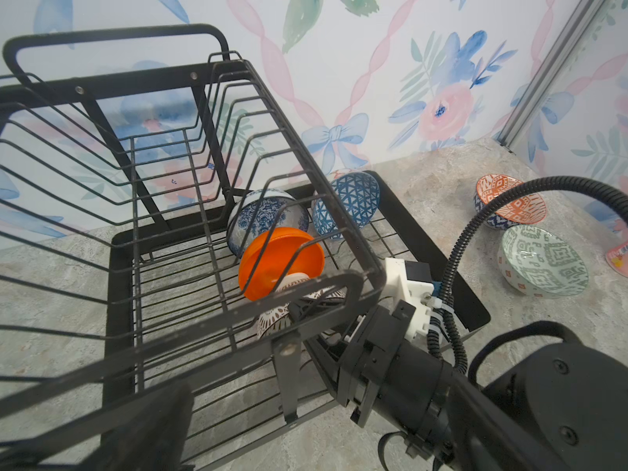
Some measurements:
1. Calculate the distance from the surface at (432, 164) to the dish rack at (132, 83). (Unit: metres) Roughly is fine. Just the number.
0.57
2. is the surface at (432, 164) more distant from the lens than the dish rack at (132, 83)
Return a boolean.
True
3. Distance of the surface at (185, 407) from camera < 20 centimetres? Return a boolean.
True
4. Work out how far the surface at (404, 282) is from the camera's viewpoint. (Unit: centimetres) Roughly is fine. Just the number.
25
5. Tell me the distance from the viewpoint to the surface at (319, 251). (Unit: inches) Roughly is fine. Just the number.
14
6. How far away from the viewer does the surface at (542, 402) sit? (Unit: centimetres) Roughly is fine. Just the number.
11
